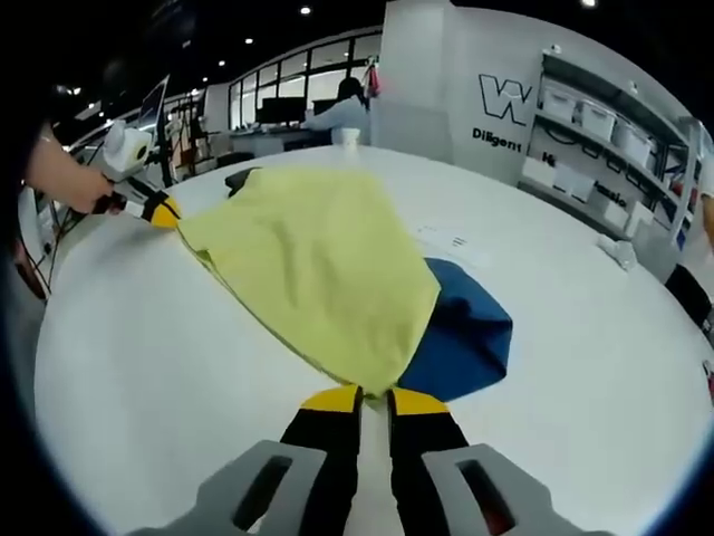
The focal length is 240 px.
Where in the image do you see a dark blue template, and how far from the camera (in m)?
(463, 335), 0.153 m

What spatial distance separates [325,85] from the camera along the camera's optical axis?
9.794 ft

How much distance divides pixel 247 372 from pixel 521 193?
0.79 m

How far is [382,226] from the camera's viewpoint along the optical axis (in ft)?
0.70

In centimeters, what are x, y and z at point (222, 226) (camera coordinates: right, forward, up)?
(-18.1, 24.7, 6.6)

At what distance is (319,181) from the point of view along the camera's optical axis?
11.97 inches

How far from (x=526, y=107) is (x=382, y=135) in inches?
69.12

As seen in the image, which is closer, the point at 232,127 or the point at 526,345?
the point at 526,345

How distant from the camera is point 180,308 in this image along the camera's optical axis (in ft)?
0.50

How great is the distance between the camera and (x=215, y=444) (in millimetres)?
84

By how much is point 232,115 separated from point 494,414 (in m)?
7.42

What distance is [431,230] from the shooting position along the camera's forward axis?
11.33 inches

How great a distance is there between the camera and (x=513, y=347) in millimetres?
153

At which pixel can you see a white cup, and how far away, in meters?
(350, 139), 0.765 meters

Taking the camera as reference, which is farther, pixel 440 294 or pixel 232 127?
pixel 232 127

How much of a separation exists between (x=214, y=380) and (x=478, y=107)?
2.62 meters

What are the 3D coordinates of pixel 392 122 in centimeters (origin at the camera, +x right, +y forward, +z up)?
(10.6, 91.7, 72.8)

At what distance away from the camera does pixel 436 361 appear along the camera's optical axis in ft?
0.47

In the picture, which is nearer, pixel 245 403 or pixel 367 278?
pixel 245 403
